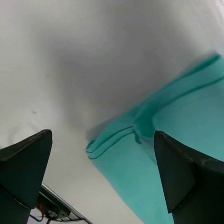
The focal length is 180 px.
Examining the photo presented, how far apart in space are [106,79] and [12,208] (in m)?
0.130

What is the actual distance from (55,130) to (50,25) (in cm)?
13.3

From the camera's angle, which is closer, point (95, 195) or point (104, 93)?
point (104, 93)

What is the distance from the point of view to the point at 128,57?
0.535ft

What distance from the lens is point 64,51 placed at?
177 millimetres

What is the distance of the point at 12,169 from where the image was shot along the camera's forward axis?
90mm

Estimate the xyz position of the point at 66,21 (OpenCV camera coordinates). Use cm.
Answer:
(-4.0, -8.0, 16.0)

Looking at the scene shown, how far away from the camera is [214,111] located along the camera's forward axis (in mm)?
168

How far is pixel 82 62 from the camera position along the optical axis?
178mm

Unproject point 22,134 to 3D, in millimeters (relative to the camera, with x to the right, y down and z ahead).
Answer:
(-136, 34, 274)

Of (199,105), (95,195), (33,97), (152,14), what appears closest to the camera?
(152,14)

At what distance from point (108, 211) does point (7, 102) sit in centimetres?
25.0

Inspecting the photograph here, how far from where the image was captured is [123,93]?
0.185 metres

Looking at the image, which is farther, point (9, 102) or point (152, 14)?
point (9, 102)

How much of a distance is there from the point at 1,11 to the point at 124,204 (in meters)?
0.305

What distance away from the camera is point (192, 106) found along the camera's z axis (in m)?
0.171

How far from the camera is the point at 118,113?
0.656ft

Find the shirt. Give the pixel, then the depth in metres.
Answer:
(117,140), 0.220 metres
